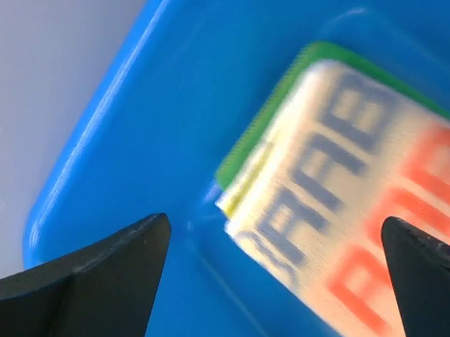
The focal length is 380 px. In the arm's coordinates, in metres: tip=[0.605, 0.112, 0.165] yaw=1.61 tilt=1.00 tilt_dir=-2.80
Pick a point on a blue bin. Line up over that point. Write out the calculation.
Blue bin: pixel (134, 159)
Spot straight below the gripper: (339, 221)
Error right in the picture: about -0.127 m
Error up in the picture: about 0.039 m
Picture right, in the arm's axes = (cos(yaw), sin(yaw)) = (cos(1.61), sin(1.61)) = (-0.039, 0.999)
Picture up, in the arm's axes = (-sin(yaw), cos(yaw)) = (-0.999, -0.039)
Move = error right * picture right + error up * picture up = -0.127 * (-0.039, 0.999) + 0.039 * (-0.999, -0.039) = (-0.034, -0.128) m
New position = tip + move = (0.605, 0.112) + (-0.034, -0.128) = (0.571, -0.016) m
Distance to move = sqrt((-0.034)^2 + (-0.128)^2) = 0.132 m
Lined up before moving (within 0.02 m)? 0.132 >= 0.02, so no
